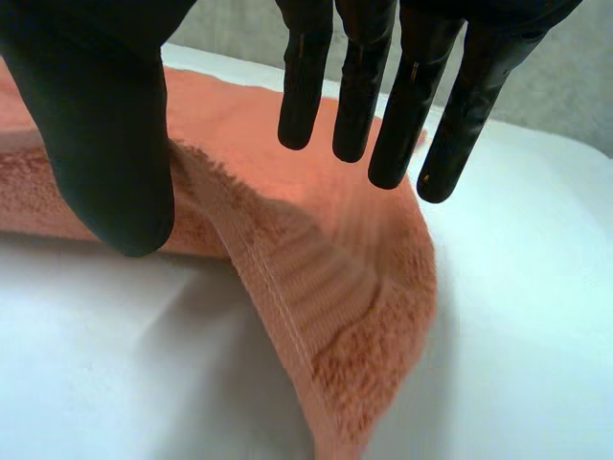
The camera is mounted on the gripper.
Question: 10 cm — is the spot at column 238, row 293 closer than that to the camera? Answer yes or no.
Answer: No.

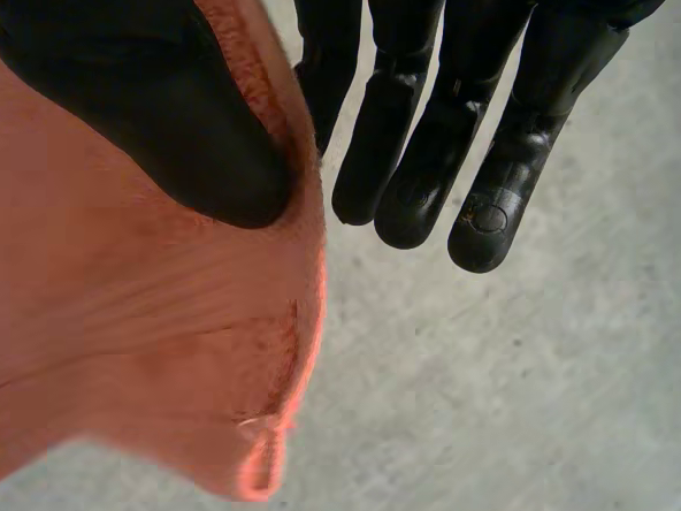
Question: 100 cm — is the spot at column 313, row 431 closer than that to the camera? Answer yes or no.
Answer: Yes.

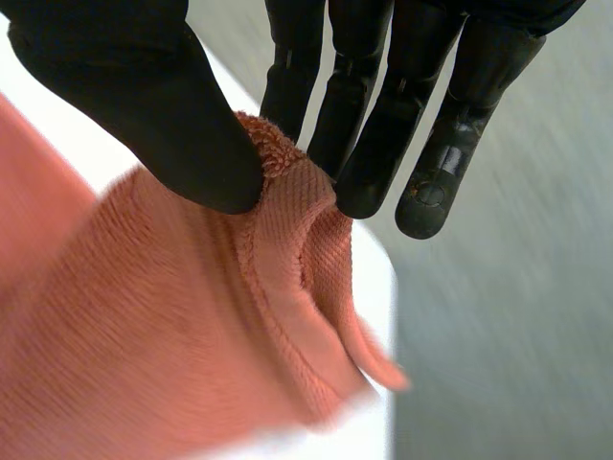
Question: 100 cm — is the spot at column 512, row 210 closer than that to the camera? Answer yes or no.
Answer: Yes.

